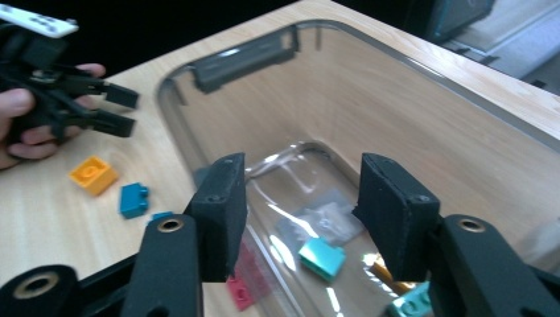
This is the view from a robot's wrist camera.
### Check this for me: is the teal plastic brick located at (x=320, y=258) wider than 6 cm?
no

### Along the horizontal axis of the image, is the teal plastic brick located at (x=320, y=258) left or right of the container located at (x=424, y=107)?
left

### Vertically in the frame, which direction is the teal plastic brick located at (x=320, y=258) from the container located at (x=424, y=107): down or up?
down

